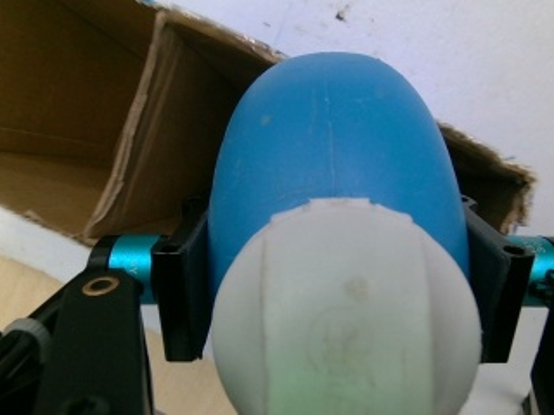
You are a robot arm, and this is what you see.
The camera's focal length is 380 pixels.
[request] Estimate the distance from the camera to the bottle near (331, 163).
[reply] 0.077 m.
[request] Distance, the box near (54, 111) to the bottle near (331, 163)?
[reply] 0.233 m.
[request] Depth of the box near (54, 111) from the viewer?
[reply] 0.244 m.
[request] Does the spot at pixel (33, 156) or the spot at pixel (135, 334) sit farther from the camera?
[reply] The spot at pixel (33, 156).
[request] How much is the distance from the cap near (345, 306) to the spot at pixel (412, 18)?
[reply] 0.292 m.
[request] Tell me the distance between the spot at pixel (33, 156) and the spot at pixel (132, 85).
[reply] 0.097 m.
[request] Find the depth of the cap near (345, 306).
[reply] 0.054 m.
[request] Find the depth of the spot at pixel (412, 18).
[reply] 0.281 m.
